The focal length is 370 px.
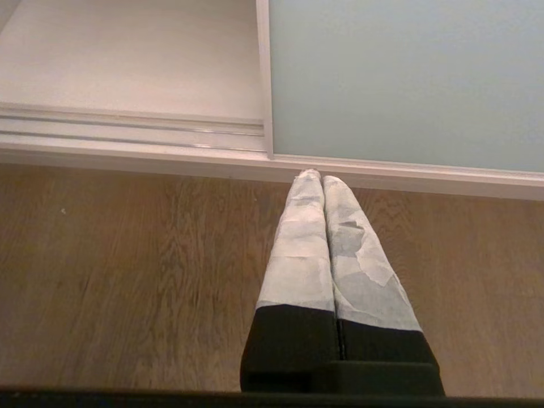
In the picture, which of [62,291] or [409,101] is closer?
[409,101]

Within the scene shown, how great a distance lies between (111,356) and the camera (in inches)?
26.24

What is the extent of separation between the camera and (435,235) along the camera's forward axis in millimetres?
764

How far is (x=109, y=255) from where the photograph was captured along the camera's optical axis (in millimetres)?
753

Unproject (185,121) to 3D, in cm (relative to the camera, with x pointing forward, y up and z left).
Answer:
(81.4, 18.1, 18.9)

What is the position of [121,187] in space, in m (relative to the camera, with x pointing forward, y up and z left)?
(0.824, 0.037, 0.331)

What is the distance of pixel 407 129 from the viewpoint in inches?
25.48

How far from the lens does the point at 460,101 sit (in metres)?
0.580

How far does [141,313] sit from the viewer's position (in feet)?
2.297

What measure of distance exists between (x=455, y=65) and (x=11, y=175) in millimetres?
920

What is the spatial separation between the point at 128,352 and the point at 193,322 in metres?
0.124

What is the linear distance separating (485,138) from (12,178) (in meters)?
0.990

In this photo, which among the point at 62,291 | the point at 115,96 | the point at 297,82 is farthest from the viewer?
the point at 115,96

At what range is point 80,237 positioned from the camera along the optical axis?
2.531 feet

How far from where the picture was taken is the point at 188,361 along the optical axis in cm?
66.0

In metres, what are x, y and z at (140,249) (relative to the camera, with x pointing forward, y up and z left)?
(0.758, -0.092, 0.266)

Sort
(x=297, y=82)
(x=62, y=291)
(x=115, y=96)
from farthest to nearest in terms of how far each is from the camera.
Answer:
1. (x=115, y=96)
2. (x=62, y=291)
3. (x=297, y=82)

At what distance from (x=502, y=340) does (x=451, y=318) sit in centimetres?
10.0

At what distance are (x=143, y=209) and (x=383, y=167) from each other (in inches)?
20.33

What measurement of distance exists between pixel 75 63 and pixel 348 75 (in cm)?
68.3

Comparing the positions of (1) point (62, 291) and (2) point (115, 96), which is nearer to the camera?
(1) point (62, 291)

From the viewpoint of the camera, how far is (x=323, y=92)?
0.588m
